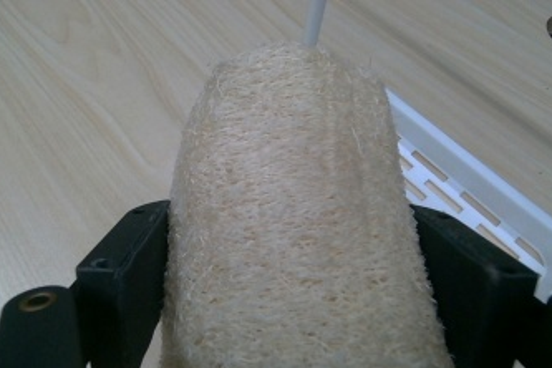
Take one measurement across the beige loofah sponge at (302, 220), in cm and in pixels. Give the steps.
Actual size ≈ 5.7 cm
Edges: (169, 220), (413, 220)
Size in the image = 413 − 169 = 244 px
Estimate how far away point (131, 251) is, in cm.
7.2
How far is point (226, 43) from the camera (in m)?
0.23
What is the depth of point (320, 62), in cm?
9.6
